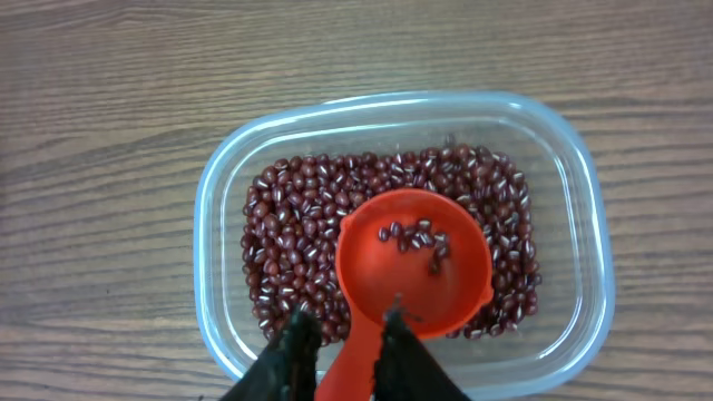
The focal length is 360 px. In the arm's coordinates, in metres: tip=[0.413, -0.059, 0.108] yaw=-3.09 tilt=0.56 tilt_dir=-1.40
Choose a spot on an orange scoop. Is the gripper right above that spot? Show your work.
Orange scoop: at (382, 273)
Spot straight below the gripper: (364, 299)
Gap right in the picture ~ 0.008 m
Gap up in the picture ~ 0.011 m
Picture right, in the arm's axes = (cos(yaw), sin(yaw)) = (cos(-3.09), sin(-3.09)) = (-0.999, -0.052)
Picture up, in the arm's axes = (-sin(yaw), cos(yaw)) = (0.052, -0.999)
Move = gap right * picture right + gap up * picture up = 0.008 * (-0.999, -0.052) + 0.011 * (0.052, -0.999) = (-0.007, -0.011) m
New position = tip + move = (0.413, -0.059) + (-0.007, -0.011) = (0.406, -0.070) m
Length of the move = sqrt((-0.007)**2 + (-0.011)**2) = 0.013 m
Lined up (within 0.02 m)? 0.013 < 0.02, so yes
